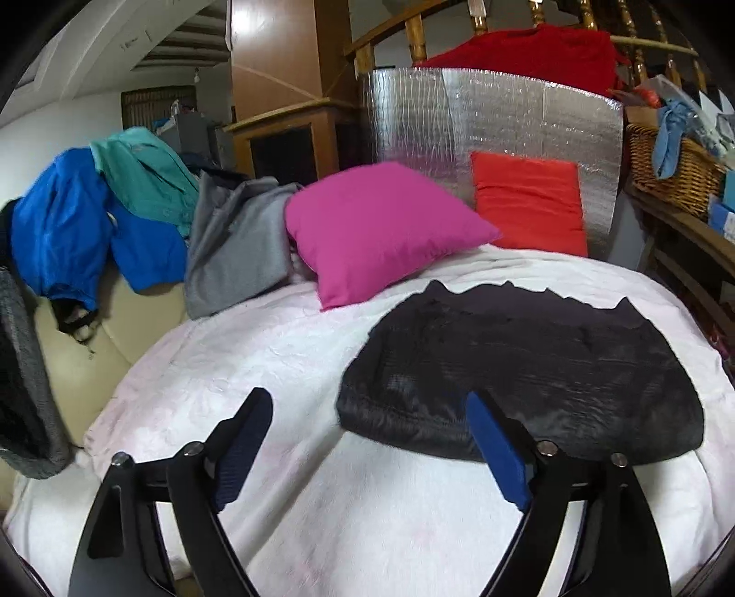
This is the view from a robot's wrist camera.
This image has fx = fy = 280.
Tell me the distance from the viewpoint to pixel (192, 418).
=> About 32.7cm from the camera.
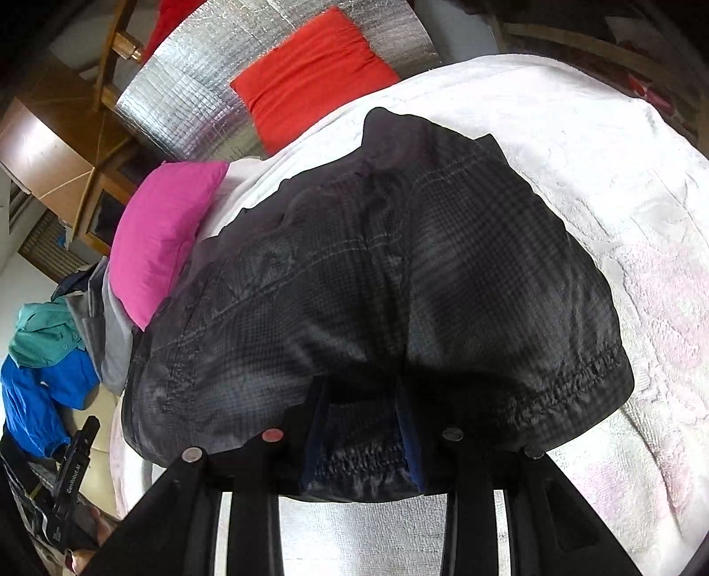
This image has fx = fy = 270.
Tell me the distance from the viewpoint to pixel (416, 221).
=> About 12.2cm from the camera.
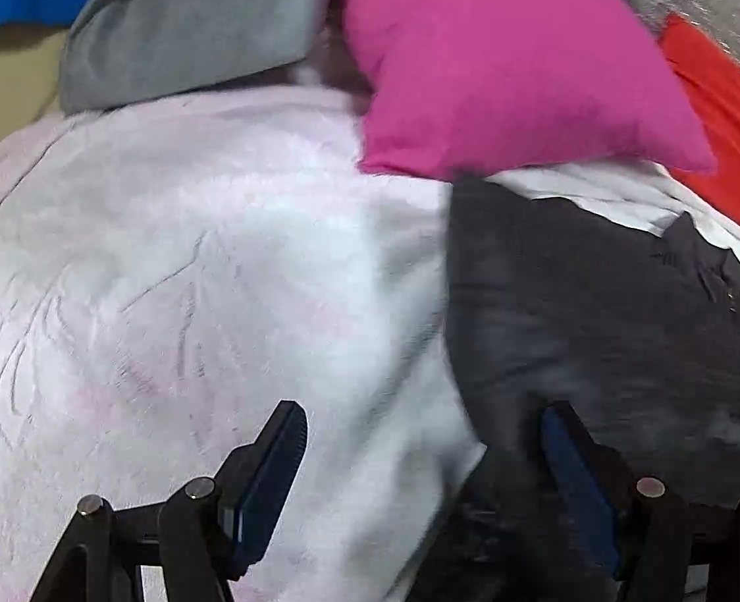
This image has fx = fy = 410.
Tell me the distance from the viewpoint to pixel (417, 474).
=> About 16.2cm from the camera.
